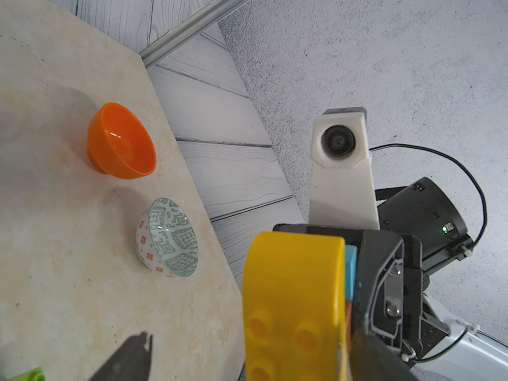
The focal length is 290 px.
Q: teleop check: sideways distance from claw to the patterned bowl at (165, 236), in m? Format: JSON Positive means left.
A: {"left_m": 0.127}
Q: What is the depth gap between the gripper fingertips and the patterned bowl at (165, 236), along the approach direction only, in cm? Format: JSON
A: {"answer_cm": 31.9}
